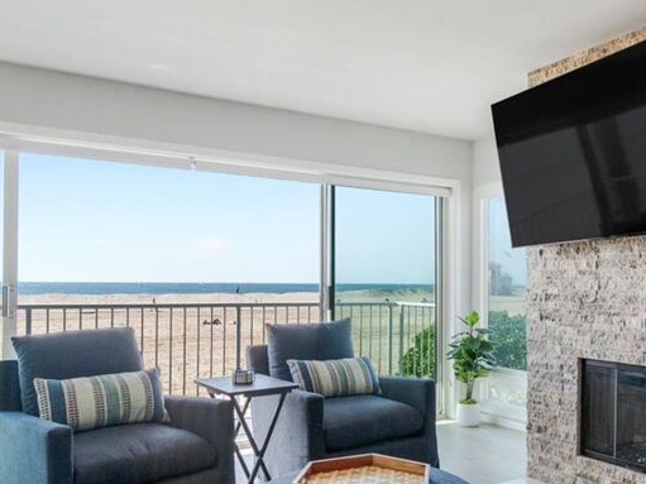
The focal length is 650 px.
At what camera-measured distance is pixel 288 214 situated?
5089 millimetres

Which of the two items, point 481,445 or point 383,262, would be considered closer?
point 481,445

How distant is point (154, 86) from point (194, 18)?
114 centimetres

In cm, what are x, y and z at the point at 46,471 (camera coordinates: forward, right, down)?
(241, -99, 84)

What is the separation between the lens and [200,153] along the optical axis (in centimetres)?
440

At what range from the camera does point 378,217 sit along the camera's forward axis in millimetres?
5263

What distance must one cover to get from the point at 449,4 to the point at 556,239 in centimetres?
132

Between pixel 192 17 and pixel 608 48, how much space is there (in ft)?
6.80

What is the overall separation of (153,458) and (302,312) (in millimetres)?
2647

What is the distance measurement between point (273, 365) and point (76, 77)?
206 centimetres

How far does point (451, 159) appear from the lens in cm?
541

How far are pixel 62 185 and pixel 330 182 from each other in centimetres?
182

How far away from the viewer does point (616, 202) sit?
2.95 meters

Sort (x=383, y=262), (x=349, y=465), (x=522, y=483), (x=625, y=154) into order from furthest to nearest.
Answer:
(x=383, y=262), (x=522, y=483), (x=625, y=154), (x=349, y=465)

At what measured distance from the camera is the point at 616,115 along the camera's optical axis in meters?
2.84

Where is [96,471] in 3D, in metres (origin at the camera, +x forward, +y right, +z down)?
(2.50, -0.85, 0.88)

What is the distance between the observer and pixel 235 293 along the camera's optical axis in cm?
526

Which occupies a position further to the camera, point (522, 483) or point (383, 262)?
point (383, 262)

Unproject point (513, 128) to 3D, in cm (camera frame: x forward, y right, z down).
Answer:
(343, 103, -61)

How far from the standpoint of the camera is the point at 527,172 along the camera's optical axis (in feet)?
11.3

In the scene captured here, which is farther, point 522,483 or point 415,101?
point 415,101

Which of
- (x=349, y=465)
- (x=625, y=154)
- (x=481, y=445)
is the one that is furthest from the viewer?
(x=481, y=445)

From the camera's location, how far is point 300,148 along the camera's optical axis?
474 cm
